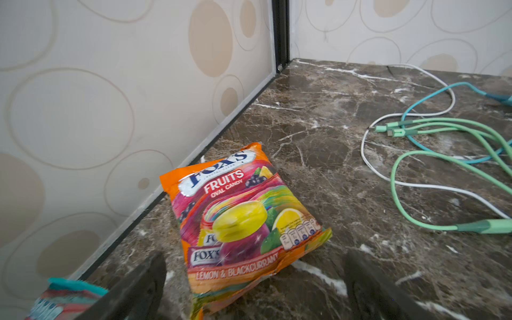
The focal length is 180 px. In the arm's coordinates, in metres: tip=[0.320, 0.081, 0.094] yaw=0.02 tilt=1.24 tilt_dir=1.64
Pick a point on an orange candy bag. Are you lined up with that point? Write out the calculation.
Orange candy bag: pixel (238, 216)
Spot straight below the gripper: (264, 296)
Error right in the image ≈ -0.020 m
Error up in the image ≈ 0.054 m
Image right, in the arm's axes = (cos(yaw), sin(yaw)) = (cos(0.02), sin(0.02)) = (1.000, 0.020)
Image up, in the arm's axes = (-sin(yaw), cos(yaw)) = (-0.020, 1.000)
Move = error right · image right + error up · image up = -0.020 · (1.000, 0.020) + 0.054 · (-0.020, 1.000) = (-0.021, 0.054) m
New position = tip + move = (0.320, 0.081) + (-0.021, 0.054) = (0.299, 0.135) m
Distance to move = √((-0.021)² + 0.054²) = 0.058 m
Lined up (within 0.02 m)? 0.058 ≥ 0.02, so no
